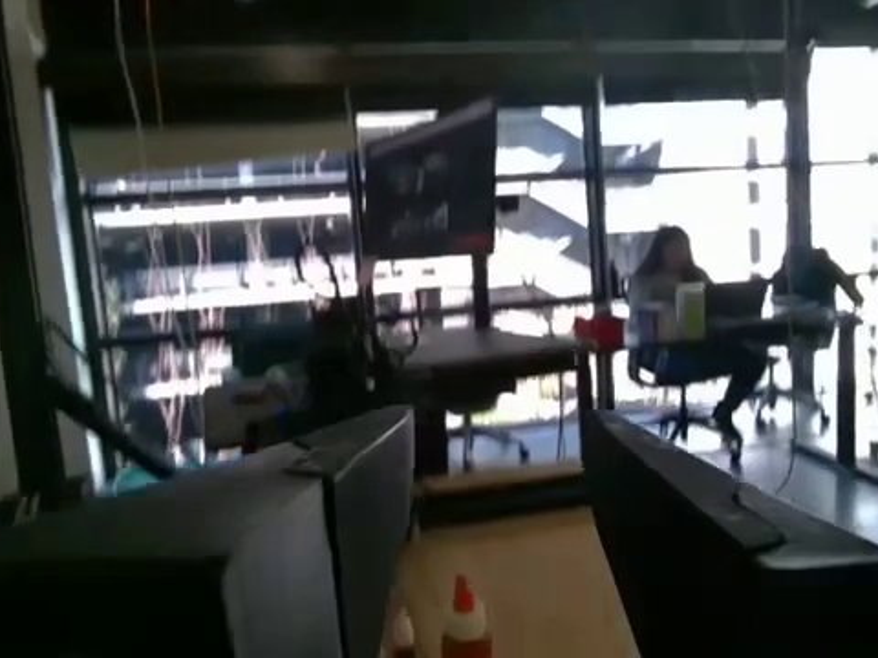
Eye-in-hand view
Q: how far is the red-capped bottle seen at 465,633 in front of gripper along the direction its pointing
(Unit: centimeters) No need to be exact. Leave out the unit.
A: 20
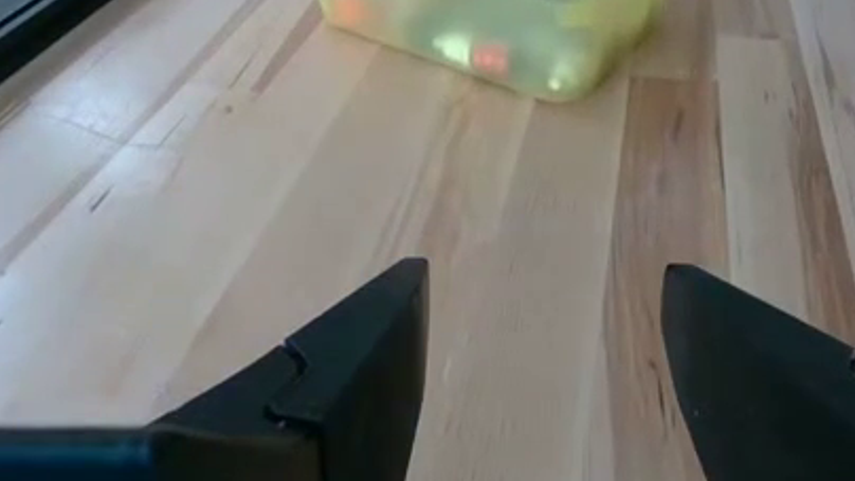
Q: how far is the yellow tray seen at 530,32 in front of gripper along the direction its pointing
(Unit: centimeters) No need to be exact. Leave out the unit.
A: 23
